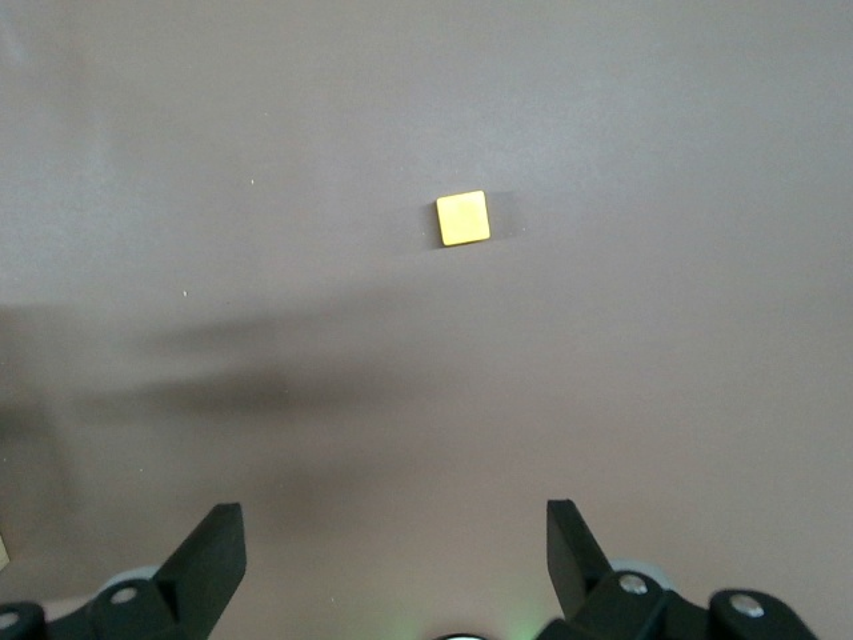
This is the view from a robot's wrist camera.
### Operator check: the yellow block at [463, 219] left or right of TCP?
Right.

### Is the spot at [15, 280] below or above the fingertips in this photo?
Above.

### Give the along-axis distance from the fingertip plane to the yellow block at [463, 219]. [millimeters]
391 mm.

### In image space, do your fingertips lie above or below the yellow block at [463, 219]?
Below.

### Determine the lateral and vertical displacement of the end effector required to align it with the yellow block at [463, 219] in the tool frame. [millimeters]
Right by 49 mm, up by 122 mm.

